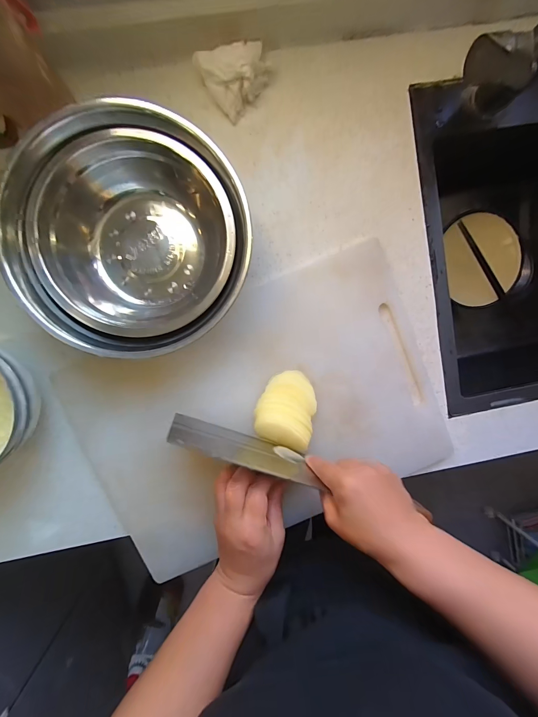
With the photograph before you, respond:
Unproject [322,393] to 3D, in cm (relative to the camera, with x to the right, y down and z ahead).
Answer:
(7.3, 4.7, 41.7)

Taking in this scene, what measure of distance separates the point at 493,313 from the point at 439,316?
0.338m

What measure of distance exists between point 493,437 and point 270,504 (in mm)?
354

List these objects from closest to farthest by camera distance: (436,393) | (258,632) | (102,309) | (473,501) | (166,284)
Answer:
(258,632)
(102,309)
(166,284)
(436,393)
(473,501)

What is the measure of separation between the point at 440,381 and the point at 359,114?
0.368 m

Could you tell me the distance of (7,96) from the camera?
324 millimetres

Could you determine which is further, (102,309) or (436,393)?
(436,393)

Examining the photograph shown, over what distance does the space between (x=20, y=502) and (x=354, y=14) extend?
75.4 centimetres

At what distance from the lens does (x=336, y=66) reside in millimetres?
381

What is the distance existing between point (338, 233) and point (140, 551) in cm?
50.0

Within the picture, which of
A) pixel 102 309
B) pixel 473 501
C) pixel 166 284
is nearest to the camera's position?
pixel 102 309

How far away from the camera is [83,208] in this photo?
33.9 cm

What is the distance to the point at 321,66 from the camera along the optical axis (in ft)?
1.244

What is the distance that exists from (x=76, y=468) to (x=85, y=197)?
333mm

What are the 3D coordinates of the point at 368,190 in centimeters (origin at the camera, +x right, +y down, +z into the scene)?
(13.0, -21.8, 39.9)

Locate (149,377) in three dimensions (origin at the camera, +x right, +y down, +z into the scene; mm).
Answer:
(-155, 25, 397)

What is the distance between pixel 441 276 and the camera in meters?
0.426

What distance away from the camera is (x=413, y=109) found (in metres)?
0.405

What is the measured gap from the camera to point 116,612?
1.093 metres

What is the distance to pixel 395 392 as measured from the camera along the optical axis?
414mm

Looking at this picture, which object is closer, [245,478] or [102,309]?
[245,478]

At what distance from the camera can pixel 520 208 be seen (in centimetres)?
65.1

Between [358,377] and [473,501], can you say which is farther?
[473,501]
